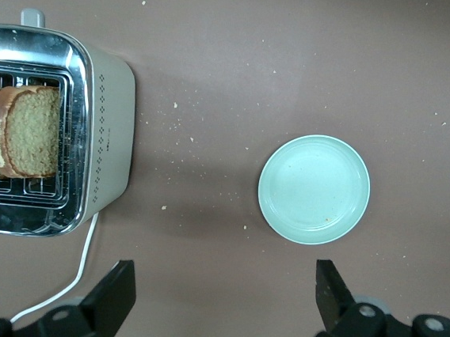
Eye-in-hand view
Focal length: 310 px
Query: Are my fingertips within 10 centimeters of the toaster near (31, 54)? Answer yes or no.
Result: no
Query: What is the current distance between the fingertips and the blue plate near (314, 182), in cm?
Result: Approximately 41.2 centimeters.
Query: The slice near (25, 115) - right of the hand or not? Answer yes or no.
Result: no
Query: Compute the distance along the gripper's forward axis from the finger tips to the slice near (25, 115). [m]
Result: Approx. 0.171 meters.
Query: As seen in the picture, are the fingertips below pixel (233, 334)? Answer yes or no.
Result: No.
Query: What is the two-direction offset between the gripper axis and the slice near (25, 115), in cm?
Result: 22.7 centimeters left and 8.5 centimeters up.
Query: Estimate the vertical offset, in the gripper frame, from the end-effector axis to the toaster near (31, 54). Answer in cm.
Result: 15.5 centimeters up.
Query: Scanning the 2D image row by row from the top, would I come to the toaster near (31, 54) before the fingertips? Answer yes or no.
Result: Yes.
